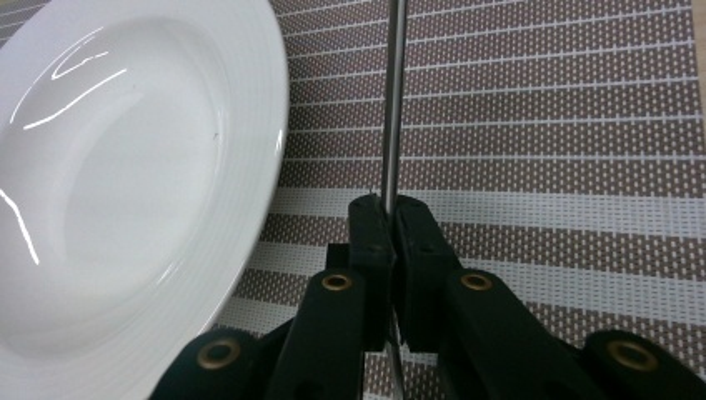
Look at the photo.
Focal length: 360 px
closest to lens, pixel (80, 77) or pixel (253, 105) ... pixel (253, 105)
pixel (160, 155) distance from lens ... 17 centimetres
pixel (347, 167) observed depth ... 14 centimetres
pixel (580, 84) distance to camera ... 12 centimetres
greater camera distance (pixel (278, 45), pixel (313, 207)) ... pixel (313, 207)
